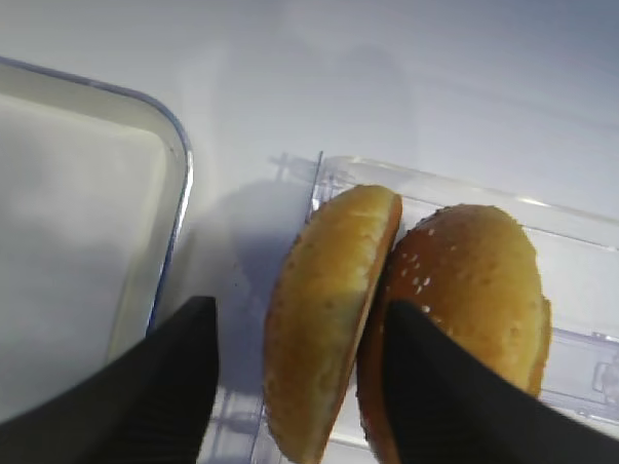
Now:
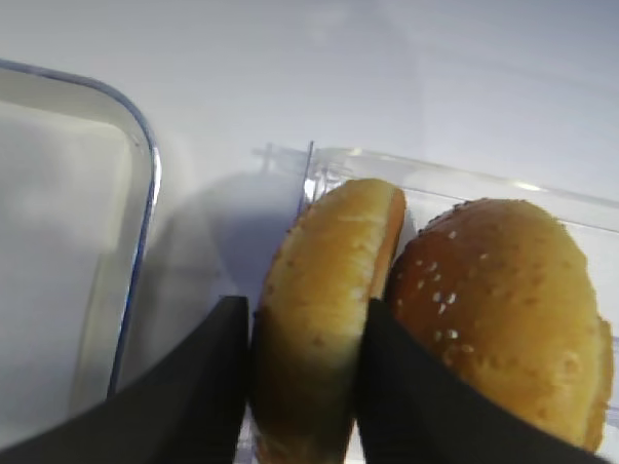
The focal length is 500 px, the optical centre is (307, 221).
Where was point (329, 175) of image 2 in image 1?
[334, 182]
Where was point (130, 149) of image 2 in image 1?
[166, 153]
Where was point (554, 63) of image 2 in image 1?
[531, 94]
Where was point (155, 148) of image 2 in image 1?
[189, 152]
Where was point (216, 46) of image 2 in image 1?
[242, 70]
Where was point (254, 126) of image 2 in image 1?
[272, 138]
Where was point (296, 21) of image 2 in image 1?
[311, 51]
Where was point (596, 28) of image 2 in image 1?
[568, 65]
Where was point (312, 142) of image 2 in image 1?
[321, 152]
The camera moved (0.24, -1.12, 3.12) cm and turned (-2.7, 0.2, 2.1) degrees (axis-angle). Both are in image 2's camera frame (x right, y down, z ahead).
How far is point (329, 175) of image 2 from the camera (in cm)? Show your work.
Same point in image 1: (334, 182)
Lens distortion: small
Without the rotation = (334, 182) rotated by (2.7, -0.2, -2.1) degrees = (330, 157)
Parallax in y = 157 − 175 = -18 px
Pixels from centre = 157 − 221 = -64 px
Depth = (focal length × move down − pixels from centre × move ahead) / parallax = (500 × (-1.12) − (-64) × 3.12) / (-18) = (-560 − (-199.68)) / (-18) = -360.32 / (-18) = 20.0 cm
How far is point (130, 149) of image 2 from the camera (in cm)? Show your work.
Same point in image 1: (166, 153)
Lens distortion: small
Without the rotation = (166, 153) rotated by (2.7, -0.2, -2.1) degrees = (160, 134)
Parallax in x = 160 − 130 = 30 px
Pixels from centre = 160 − 307 = -147 px
Depth = (focal length × move right − pixels from centre × move ahead) / parallax = (500 × 0.24 − (-147) × 3.12) / 30 = (120 − (-458.64)) / 30 = 578.64 / 30 = 19.3 cm
